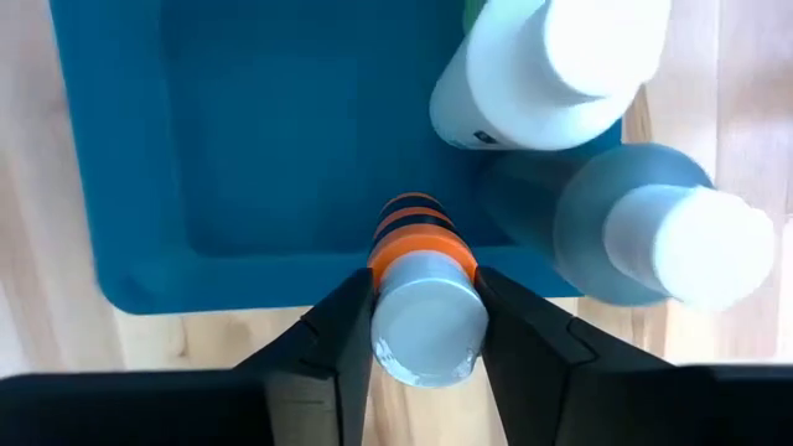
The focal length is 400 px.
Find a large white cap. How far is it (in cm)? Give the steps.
Position in the image: (687, 236)
Edges: (667, 292), (712, 190)
Size in the image = √((712 − 667)² + (292 − 190)²) = 111 px
Physical size ≈ 2.5 cm
Distance = focal length × physical size / size in the image = 400 × 2.5 / 111 = 9.0 cm
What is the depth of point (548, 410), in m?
0.067
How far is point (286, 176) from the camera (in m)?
0.253
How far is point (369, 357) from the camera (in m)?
0.093
